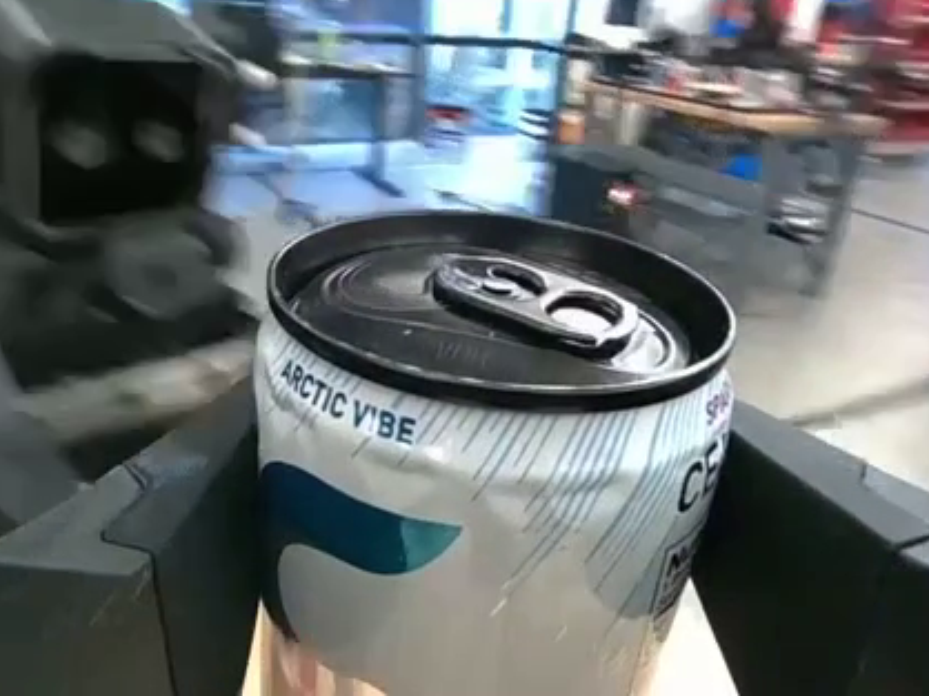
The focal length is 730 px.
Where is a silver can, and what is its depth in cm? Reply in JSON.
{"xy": [496, 348], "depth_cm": 7.7}
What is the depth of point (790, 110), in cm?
298.1
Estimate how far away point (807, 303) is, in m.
3.200
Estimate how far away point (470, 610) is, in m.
0.072
